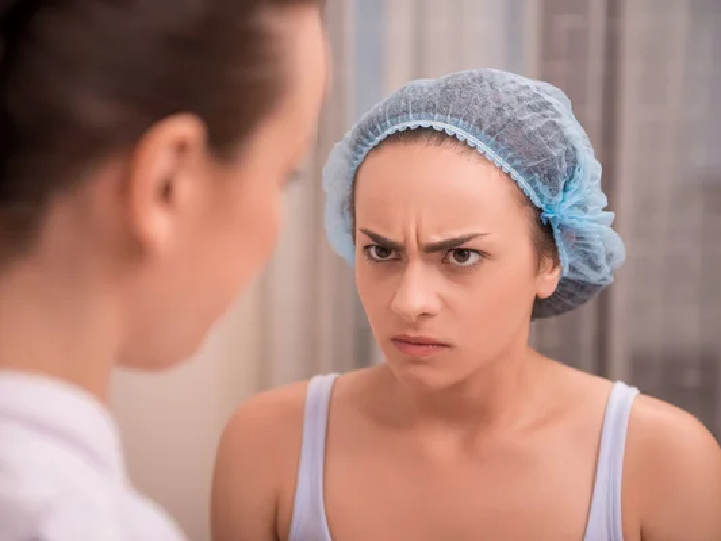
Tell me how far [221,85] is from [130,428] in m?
1.66

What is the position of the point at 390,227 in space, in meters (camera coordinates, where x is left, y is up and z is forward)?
(-0.03, 0.05, 1.00)

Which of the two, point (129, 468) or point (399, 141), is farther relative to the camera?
point (129, 468)

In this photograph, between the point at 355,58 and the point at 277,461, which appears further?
the point at 355,58

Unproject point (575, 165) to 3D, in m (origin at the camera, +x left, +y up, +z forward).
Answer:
(-0.26, 0.13, 1.05)

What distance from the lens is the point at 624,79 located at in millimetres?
1918

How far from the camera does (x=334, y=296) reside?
6.49 ft

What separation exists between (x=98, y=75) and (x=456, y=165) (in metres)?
0.59

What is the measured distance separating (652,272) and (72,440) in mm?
1731

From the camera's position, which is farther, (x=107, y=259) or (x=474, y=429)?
(x=474, y=429)

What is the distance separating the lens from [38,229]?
0.48 m

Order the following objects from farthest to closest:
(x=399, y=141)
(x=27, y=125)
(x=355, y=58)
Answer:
(x=355, y=58) → (x=399, y=141) → (x=27, y=125)

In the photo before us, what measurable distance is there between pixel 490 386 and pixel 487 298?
0.53ft

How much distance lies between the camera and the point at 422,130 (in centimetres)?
102

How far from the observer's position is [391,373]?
47.0 inches

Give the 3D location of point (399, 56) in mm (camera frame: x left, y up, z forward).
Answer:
(-86, 472, 1903)

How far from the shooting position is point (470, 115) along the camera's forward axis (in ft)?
3.33

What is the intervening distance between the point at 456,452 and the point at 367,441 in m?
0.12

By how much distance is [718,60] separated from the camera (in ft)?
6.43

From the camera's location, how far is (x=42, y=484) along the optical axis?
466mm

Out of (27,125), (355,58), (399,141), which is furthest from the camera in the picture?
(355,58)

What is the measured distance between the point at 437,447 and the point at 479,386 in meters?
0.10

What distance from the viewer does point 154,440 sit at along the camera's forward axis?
203 cm
